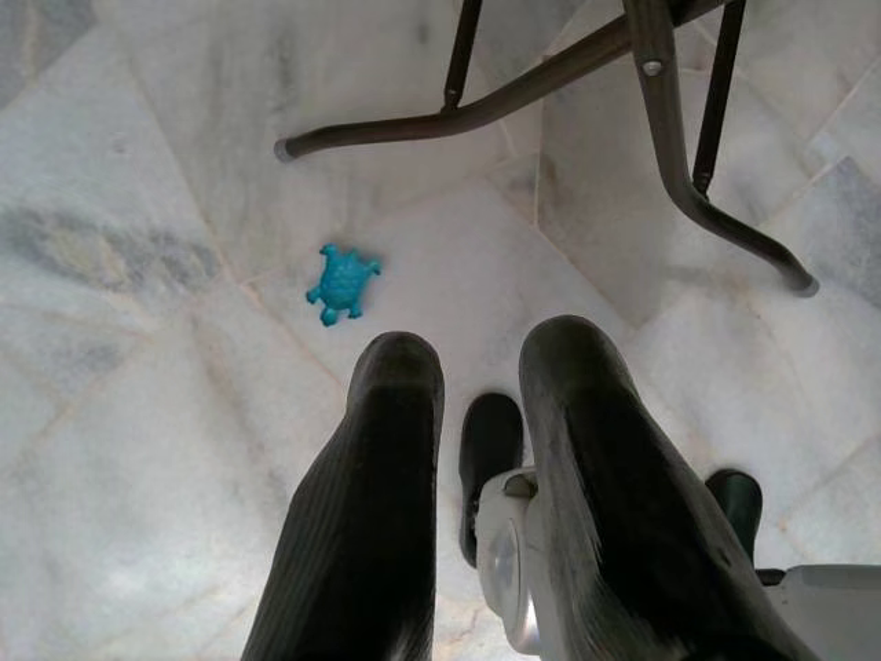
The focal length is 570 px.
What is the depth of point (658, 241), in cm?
65.4
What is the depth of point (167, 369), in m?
0.646
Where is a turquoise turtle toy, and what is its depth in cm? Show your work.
Pixel: (340, 282)
Edge pixels: (322, 322), (354, 251)
Apparent size = √((354 - 322)² + (322 - 251)²) = 78 px
Real size ≈ 8.8 cm
Distance from the camera = focal length · real size / apparent size = 570 · 8.8 / 78 = 64.3 cm
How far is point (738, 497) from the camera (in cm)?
63.2
